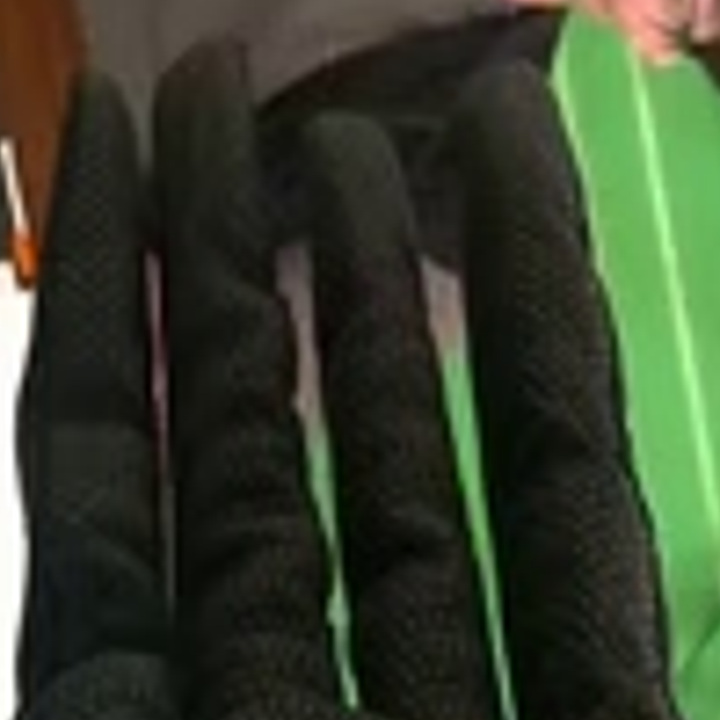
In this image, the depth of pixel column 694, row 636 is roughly 52.6 in.
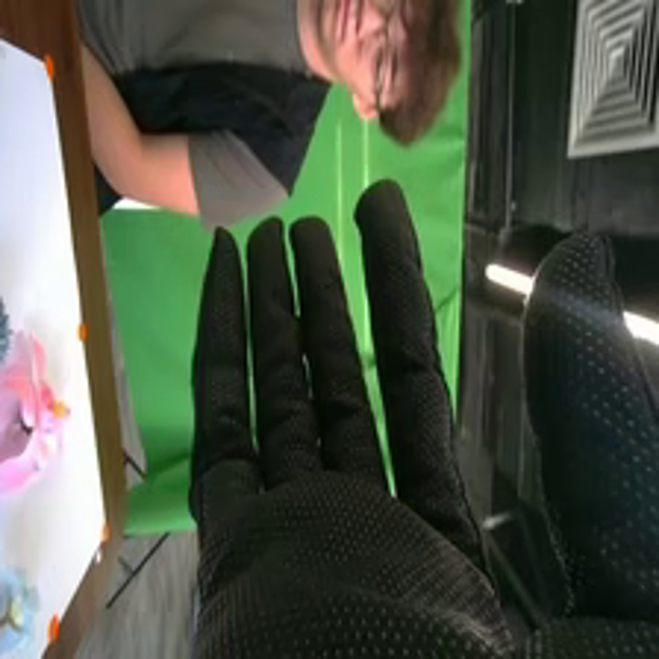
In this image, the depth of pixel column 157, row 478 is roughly 56.9 in.
